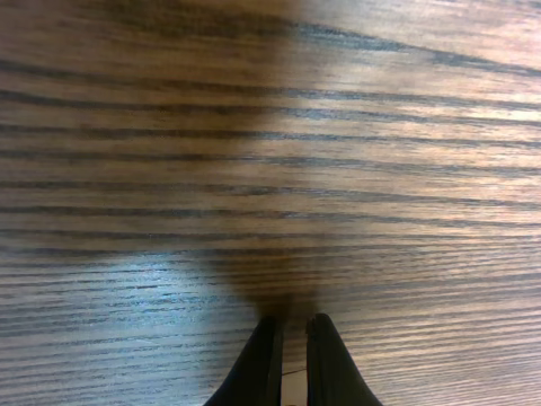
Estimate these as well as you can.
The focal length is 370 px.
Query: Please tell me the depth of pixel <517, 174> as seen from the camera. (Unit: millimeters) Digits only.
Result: 81
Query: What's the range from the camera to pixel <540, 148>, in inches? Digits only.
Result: 3.0
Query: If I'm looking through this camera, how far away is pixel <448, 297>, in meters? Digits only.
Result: 0.102
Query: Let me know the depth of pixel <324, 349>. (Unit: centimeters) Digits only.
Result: 7.3
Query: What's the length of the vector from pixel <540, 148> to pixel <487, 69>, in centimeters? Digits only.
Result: 2.6
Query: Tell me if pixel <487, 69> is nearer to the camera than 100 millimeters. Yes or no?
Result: Yes.
